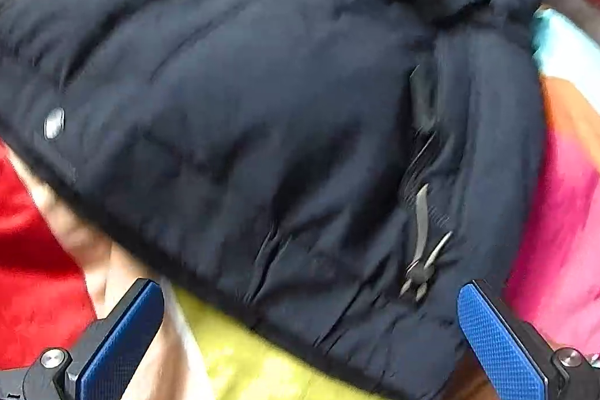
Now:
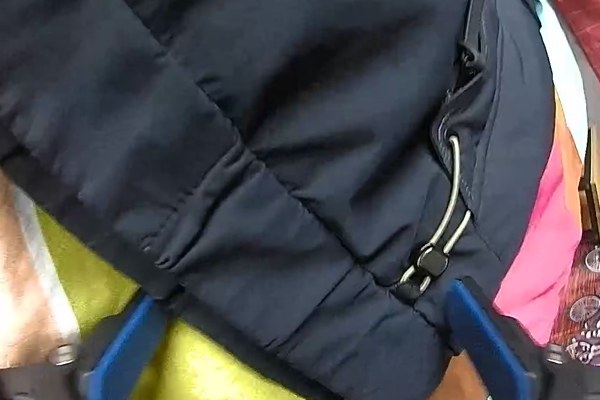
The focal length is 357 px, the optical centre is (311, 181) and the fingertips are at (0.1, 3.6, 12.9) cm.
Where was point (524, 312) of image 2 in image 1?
[592, 309]
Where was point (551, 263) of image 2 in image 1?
out of view
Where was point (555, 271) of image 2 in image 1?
out of view
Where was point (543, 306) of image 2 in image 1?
out of view
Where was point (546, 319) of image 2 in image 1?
out of view
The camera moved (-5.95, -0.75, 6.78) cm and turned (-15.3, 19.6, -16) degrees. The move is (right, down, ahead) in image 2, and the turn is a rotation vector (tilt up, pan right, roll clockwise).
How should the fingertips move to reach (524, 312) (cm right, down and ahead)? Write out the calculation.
Same point in image 1: (592, 309)
Lens distortion: too large to triangulate
Estimated depth ≈ 23.6 cm
Right of the camera ≈ 17.2 cm
Down from the camera ≈ 10.6 cm
Offset = (right, down, depth) − fingertips = (17.2, 10.6, 23.6) − (0.1, 3.6, 12.9) = (17.1, 7.0, 10.7) cm
Between the fingers? no
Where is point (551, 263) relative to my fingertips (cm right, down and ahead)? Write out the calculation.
Same point in image 1: out of view, so can't triangulate
Estimated depth ≈ 25.7 cm
Right of the camera ≈ 21.3 cm
Down from the camera ≈ 7.3 cm
Offset = (right, down, depth) − fingertips = (21.3, 7.3, 25.7) − (0.1, 3.6, 12.9) = (21.2, 3.7, 12.8) cm
Between the fingers? no
